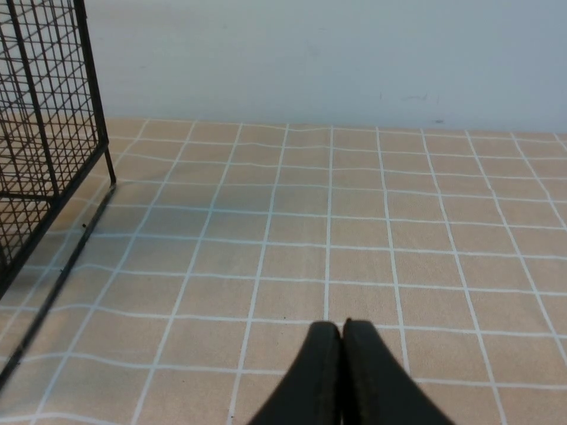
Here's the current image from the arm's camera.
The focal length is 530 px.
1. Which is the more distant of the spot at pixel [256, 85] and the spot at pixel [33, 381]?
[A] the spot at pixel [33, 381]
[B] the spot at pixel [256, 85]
[B]
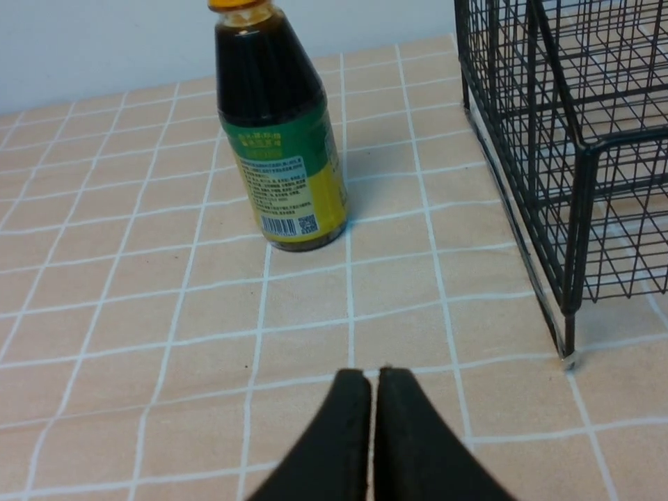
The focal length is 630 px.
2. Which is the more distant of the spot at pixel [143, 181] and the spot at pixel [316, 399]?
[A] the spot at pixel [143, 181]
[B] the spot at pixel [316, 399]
[A]
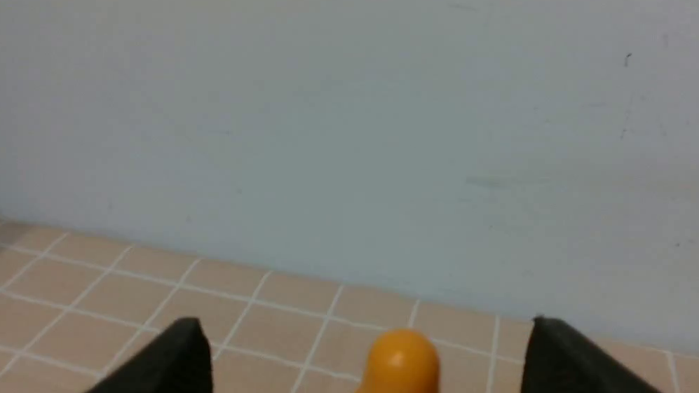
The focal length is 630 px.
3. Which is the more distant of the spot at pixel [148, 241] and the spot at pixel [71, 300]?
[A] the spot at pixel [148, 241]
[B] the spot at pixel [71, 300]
[A]
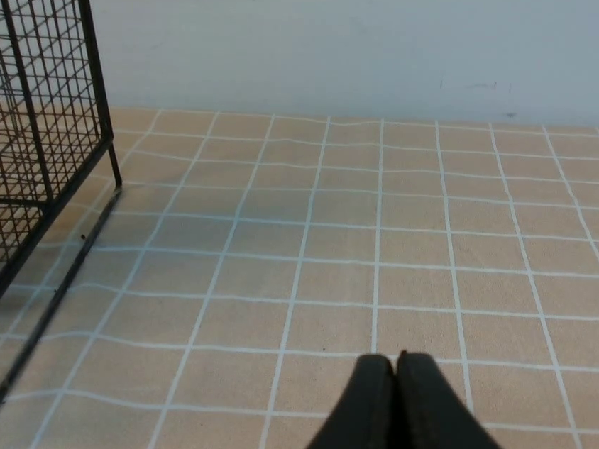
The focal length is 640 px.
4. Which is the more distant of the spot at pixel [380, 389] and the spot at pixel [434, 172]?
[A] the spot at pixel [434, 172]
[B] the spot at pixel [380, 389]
[A]
